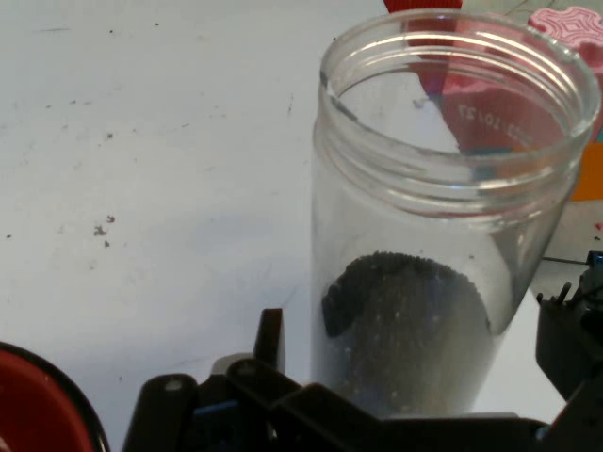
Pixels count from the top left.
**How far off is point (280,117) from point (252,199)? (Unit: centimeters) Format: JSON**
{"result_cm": 8.9}

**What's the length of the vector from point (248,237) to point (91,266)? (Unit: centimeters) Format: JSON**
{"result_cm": 9.0}

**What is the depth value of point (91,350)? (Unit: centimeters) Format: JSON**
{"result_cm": 28.8}

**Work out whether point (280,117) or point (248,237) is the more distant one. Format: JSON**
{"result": "point (280,117)"}

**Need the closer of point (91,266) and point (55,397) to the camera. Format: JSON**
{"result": "point (55,397)"}

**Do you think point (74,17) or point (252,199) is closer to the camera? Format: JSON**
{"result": "point (252,199)"}

